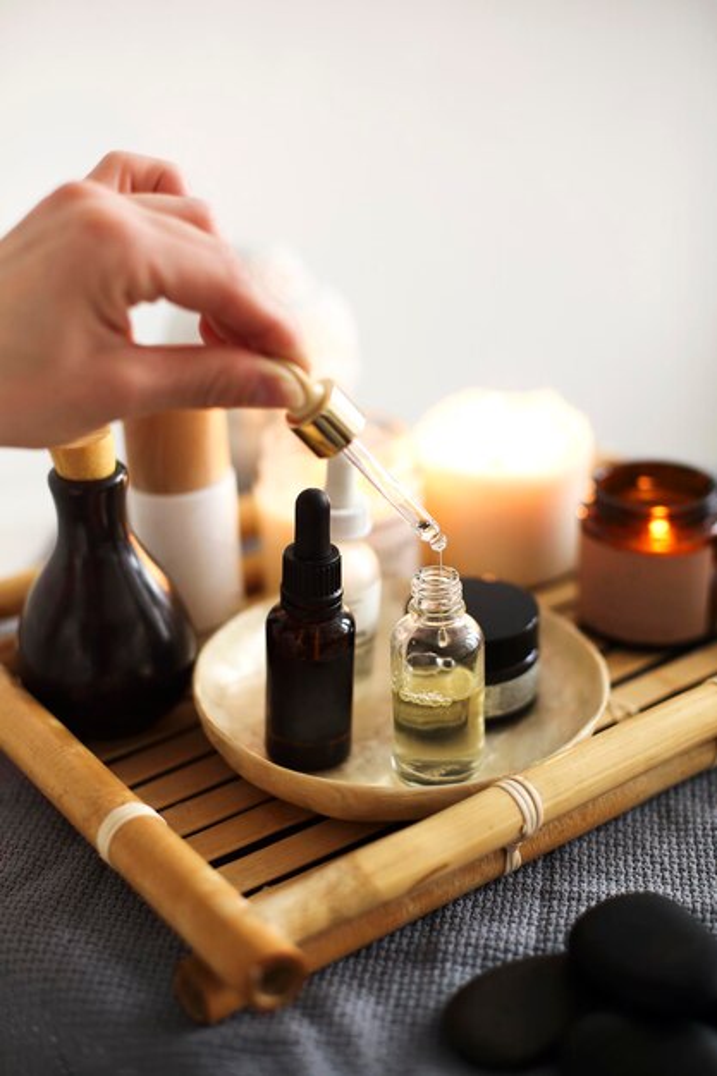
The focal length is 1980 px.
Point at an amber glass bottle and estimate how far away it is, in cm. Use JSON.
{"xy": [308, 648], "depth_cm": 67.0}
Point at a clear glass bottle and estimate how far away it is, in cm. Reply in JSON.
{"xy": [437, 683], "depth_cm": 67.3}
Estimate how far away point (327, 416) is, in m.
0.624
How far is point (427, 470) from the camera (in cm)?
84.1
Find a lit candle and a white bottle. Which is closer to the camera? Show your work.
Lit candle: pixel (506, 480), depth ≈ 82.4 cm
White bottle: pixel (355, 557), depth ≈ 74.1 cm
Depths: 74.1 < 82.4
Closer: white bottle
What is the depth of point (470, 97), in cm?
108.6
